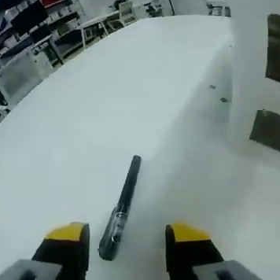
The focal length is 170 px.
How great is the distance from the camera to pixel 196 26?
474mm

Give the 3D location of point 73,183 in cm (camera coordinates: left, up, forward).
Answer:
(7.9, -5.2, 18.3)

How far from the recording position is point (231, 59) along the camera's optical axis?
0.271m

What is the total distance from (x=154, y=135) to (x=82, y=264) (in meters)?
0.156

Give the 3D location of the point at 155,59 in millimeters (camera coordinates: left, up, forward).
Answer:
(-36, 176, 336)

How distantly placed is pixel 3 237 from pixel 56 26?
530.3 cm

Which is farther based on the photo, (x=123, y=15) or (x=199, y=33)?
(x=123, y=15)

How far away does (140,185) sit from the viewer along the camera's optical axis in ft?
0.528

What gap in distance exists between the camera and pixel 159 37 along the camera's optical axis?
1.491 feet

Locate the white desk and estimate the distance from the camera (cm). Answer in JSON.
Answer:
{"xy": [68, 127], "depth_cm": 26.3}

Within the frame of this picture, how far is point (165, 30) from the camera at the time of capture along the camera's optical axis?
0.495 metres

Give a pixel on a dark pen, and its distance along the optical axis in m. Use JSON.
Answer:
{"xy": [120, 207], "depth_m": 0.141}

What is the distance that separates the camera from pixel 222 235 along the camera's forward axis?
0.108m

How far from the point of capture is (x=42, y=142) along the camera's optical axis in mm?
259

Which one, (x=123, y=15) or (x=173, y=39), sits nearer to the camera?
(x=173, y=39)

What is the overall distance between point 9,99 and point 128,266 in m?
1.619

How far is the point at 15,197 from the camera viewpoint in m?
0.193

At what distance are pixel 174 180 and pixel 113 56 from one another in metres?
0.412

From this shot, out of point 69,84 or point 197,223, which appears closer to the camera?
point 197,223
